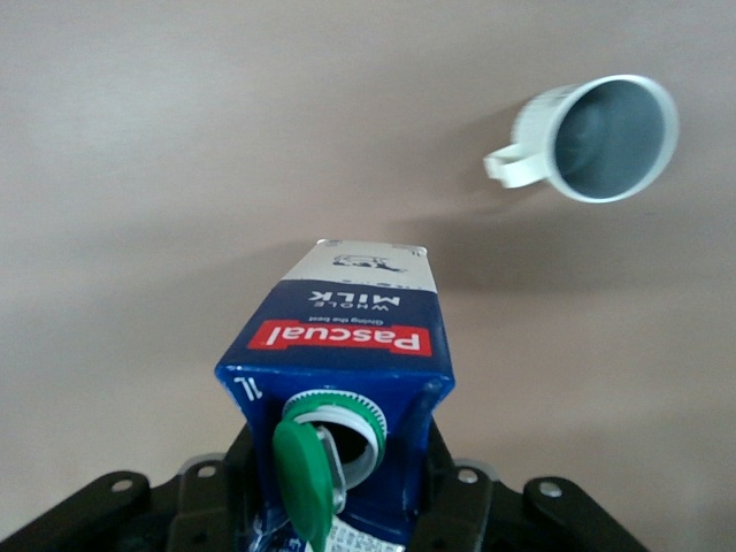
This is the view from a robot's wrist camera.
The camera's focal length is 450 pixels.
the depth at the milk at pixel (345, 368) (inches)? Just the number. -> 4.8
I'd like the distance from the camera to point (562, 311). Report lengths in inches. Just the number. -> 17.2
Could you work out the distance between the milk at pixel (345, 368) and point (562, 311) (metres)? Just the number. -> 0.370
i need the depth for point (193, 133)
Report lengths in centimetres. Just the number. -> 38.6
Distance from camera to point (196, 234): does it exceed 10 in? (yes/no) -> Yes.
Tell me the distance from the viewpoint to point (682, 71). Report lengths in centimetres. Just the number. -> 35.8
